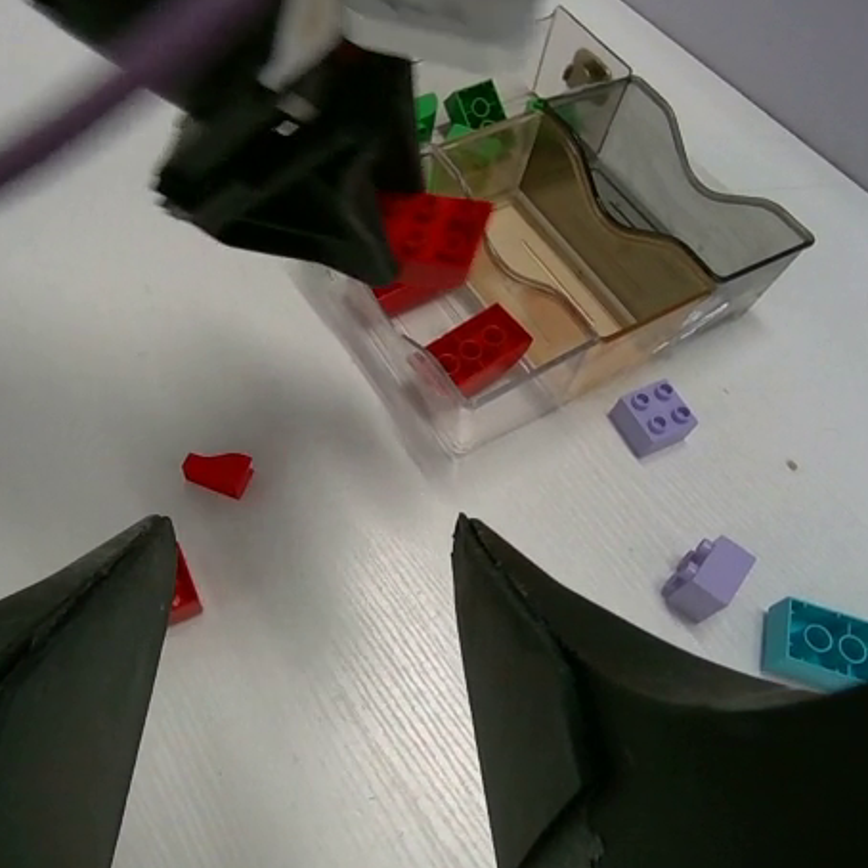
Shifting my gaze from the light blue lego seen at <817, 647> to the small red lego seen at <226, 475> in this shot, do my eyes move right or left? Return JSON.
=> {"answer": "left"}
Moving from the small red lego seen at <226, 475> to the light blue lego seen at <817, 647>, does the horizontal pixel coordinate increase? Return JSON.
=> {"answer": "yes"}
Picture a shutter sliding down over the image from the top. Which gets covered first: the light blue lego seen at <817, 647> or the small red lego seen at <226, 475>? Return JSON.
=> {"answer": "the small red lego"}
